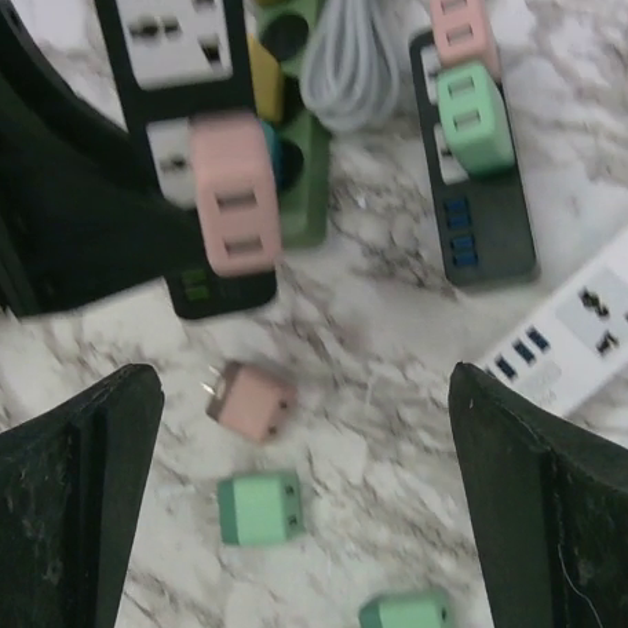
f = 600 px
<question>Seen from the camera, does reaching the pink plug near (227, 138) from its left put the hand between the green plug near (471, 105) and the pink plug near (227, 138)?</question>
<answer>No</answer>
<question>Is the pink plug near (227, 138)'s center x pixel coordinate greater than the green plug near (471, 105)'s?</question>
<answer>No</answer>
